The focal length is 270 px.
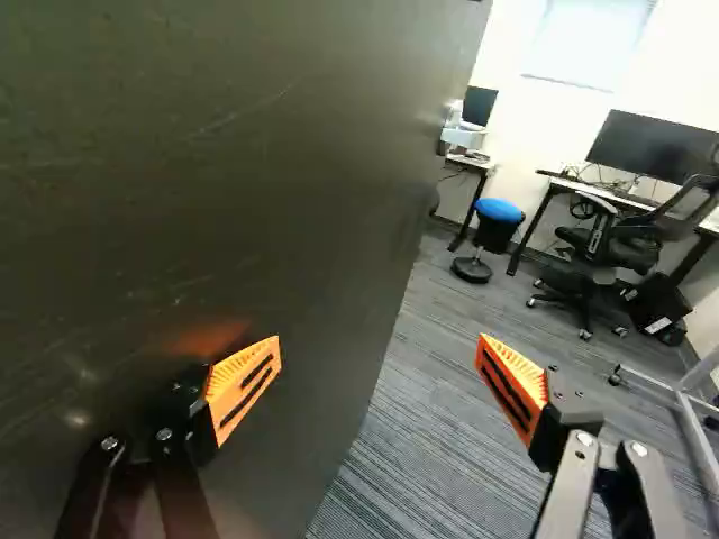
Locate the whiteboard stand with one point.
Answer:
(674,394)

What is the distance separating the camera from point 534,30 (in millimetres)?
2014

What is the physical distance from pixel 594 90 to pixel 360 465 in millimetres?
2927

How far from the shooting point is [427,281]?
1961 mm

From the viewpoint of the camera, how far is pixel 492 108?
7.144 ft

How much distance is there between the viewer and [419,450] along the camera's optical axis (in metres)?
0.963

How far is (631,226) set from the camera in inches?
55.66

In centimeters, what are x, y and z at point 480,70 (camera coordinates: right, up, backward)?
(96.0, 182.3, -228.4)

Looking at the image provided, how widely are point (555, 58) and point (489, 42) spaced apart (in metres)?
0.543

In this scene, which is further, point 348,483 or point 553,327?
point 553,327

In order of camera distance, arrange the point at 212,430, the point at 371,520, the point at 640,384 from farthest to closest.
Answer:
1. the point at 640,384
2. the point at 371,520
3. the point at 212,430

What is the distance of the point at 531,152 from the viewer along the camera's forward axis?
231.8cm

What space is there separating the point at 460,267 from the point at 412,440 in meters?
1.402

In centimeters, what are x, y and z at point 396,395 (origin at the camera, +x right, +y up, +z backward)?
(11.4, -48.8, -113.3)

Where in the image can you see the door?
[224,135]

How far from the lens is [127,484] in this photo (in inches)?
3.88

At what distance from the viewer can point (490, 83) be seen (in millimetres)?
2287

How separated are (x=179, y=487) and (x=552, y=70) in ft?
9.911

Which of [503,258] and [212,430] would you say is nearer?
[212,430]
